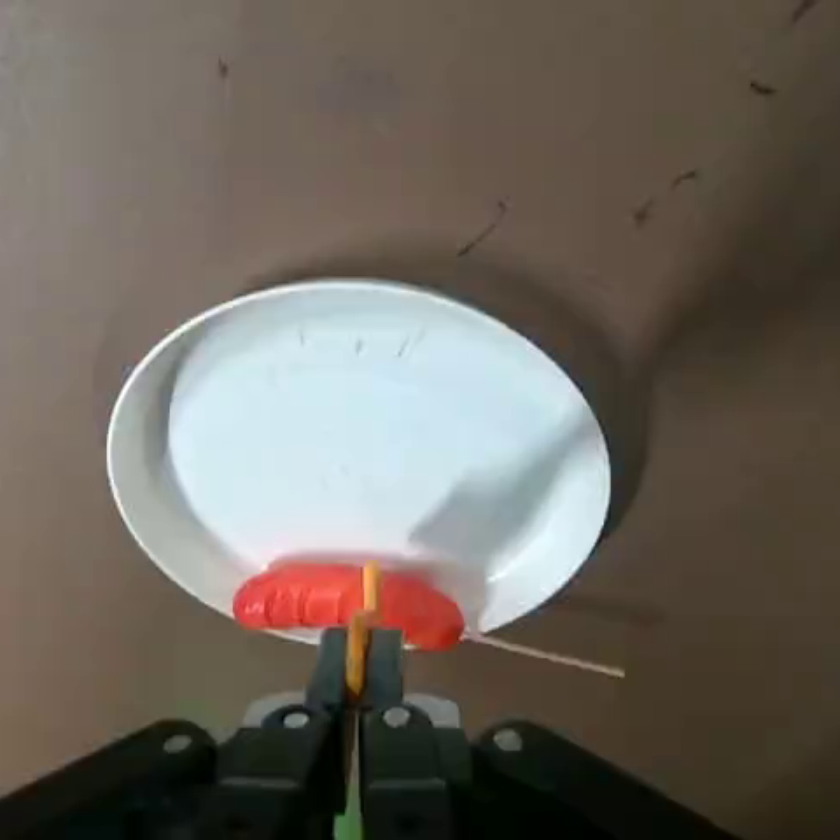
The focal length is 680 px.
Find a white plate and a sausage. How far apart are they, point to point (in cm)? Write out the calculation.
White plate: pixel (321, 415), depth ≈ 24.4 cm
Sausage: pixel (286, 595), depth ≈ 25.4 cm
Offset across the image ≈ 6.9 cm
Depth offset = 25.4 - 24.4 = 1.0 cm
Distance = sqrt(offset across the image^2 + depth offset^2) = sqrt(6.9^2 + 1.0^2) = 7.0 cm
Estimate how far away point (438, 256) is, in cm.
20.9
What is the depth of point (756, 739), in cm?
37.3
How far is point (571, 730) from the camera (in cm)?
37.7
